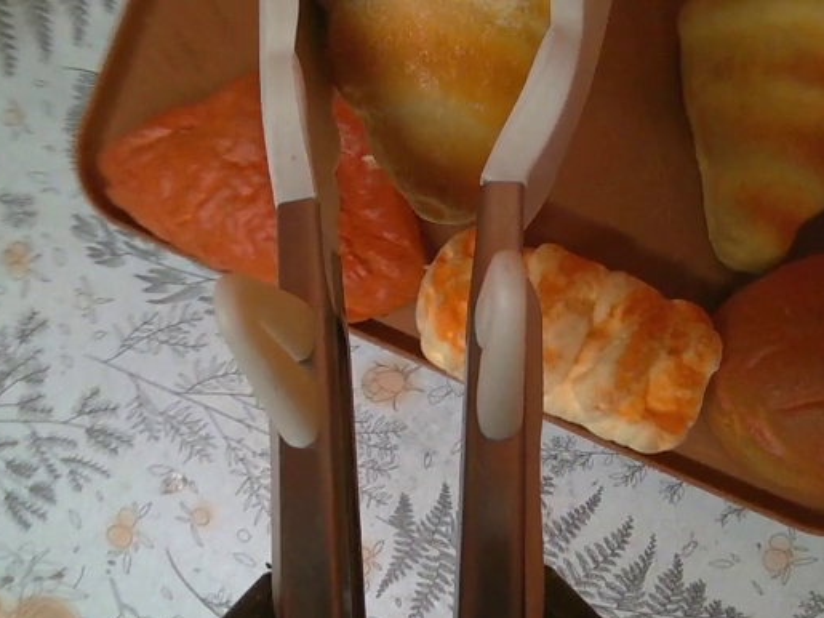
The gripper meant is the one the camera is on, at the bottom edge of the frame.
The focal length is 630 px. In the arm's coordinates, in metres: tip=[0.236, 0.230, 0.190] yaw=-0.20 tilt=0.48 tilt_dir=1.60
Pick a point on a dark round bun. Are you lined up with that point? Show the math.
Dark round bun: at (813, 377)
Going straight down, the gripper lands at: (404, 598)
Error right in the image ≈ 0.127 m
Error up in the image ≈ 0.034 m
Image right, in the arm's axes = (cos(yaw), sin(yaw)) = (cos(-0.20), sin(-0.20)) = (0.980, -0.199)
Image up, in the arm's axes = (-sin(yaw), cos(yaw)) = (0.199, 0.980)
Move = error right * image right + error up * image up = 0.127 * (0.980, -0.199) + 0.034 * (0.199, 0.980) = (0.131, 0.008) m
Goal = tip + move = (0.236, 0.230) + (0.131, 0.008) = (0.367, 0.238) m
Distance to move = sqrt(0.131^2 + 0.008^2) = 0.131 m
Lined up (within 0.02 m)? 0.131 >= 0.02, so no
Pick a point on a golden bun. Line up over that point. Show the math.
Golden bun: at (429, 112)
Going straight down, the gripper lands at: (404, 598)
Error right in the image ≈ 0.004 m
Error up in the image ≈ 0.085 m
Image right, in the arm's axes = (cos(yaw), sin(yaw)) = (cos(-0.20), sin(-0.20)) = (0.980, -0.199)
Image up, in the arm's axes = (-sin(yaw), cos(yaw)) = (0.199, 0.980)
Move = error right * image right + error up * image up = 0.004 * (0.980, -0.199) + 0.085 * (0.199, 0.980) = (0.021, 0.083) m
Goal = tip + move = (0.236, 0.230) + (0.021, 0.083) = (0.257, 0.313) m
Distance to move = sqrt(0.021^2 + 0.083^2) = 0.086 m
Lined up already (within 0.02 m)? 0.086 >= 0.02, so no
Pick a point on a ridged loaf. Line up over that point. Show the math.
Ridged loaf: at (597, 337)
Going straight down, the gripper lands at: (404, 598)
Error right in the image ≈ 0.055 m
Error up in the image ≈ 0.050 m
Image right, in the arm's axes = (cos(yaw), sin(yaw)) = (cos(-0.20), sin(-0.20)) = (0.980, -0.199)
Image up, in the arm's axes = (-sin(yaw), cos(yaw)) = (0.199, 0.980)
Move = error right * image right + error up * image up = 0.055 * (0.980, -0.199) + 0.050 * (0.199, 0.980) = (0.064, 0.038) m
Goal = tip + move = (0.236, 0.230) + (0.064, 0.038) = (0.300, 0.268) m
Distance to move = sqrt(0.064^2 + 0.038^2) = 0.074 m
Lined up already (within 0.02 m)? 0.074 >= 0.02, so no
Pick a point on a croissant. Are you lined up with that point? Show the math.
Croissant: at (773, 112)
Going straight down, the gripper lands at: (404, 598)
Error right in the image ≈ 0.116 m
Error up in the image ≈ 0.126 m
Image right, in the arm's axes = (cos(yaw), sin(yaw)) = (cos(-0.20), sin(-0.20)) = (0.980, -0.199)
Image up, in the arm's axes = (-sin(yaw), cos(yaw)) = (0.199, 0.980)
Move = error right * image right + error up * image up = 0.116 * (0.980, -0.199) + 0.126 * (0.199, 0.980) = (0.139, 0.100) m
Goal = tip + move = (0.236, 0.230) + (0.139, 0.100) = (0.375, 0.330) m
Distance to move = sqrt(0.139^2 + 0.100^2) = 0.171 m
Lined up (within 0.02 m)? 0.171 >= 0.02, so no
